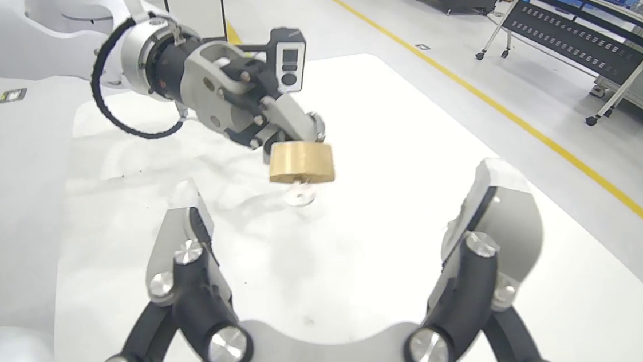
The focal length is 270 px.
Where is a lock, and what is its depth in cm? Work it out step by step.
Pixel: (300, 162)
Edge pixels: (269, 161), (333, 162)
Apparent size = √((333 - 269)² + (162 - 161)²) = 64 px
Actual size ≈ 4.8 cm
Depth = focal length · actual size / apparent size = 270 · 4.8 / 64 = 20.2 cm
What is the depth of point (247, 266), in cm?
27.6
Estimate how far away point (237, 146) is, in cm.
40.1
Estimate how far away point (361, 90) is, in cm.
53.6
